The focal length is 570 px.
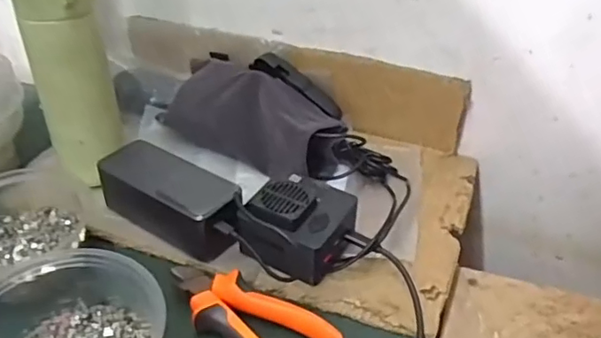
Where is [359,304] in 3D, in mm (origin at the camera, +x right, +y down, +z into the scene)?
(45, 104, 432)

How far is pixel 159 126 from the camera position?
1.964ft

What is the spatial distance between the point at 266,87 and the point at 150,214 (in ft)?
0.550

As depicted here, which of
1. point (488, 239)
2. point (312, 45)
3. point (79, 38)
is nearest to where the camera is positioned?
point (79, 38)

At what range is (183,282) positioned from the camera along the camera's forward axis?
1.408 ft

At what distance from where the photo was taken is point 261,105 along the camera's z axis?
547 mm

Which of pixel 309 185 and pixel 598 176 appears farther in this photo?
pixel 598 176

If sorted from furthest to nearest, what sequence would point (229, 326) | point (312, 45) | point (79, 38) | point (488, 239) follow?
point (488, 239) → point (312, 45) → point (79, 38) → point (229, 326)

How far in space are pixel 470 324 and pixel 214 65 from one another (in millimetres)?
348

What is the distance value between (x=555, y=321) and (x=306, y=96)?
294mm

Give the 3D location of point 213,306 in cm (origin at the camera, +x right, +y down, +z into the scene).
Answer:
(-6.3, 9.9, 40.9)

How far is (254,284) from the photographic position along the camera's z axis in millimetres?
449

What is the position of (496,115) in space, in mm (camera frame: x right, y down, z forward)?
(191, -52, 552)

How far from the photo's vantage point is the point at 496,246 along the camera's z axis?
639 mm

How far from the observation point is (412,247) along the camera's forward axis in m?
0.479

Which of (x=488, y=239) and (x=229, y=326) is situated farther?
(x=488, y=239)

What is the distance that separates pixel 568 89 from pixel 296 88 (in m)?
0.249

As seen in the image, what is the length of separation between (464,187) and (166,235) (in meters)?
0.279

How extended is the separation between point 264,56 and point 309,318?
27.1 cm

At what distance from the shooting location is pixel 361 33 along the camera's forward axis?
55.3 centimetres

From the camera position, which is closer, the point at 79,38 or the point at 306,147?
the point at 79,38

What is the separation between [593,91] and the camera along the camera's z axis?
1.649 feet

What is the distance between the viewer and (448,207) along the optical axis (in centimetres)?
51.7
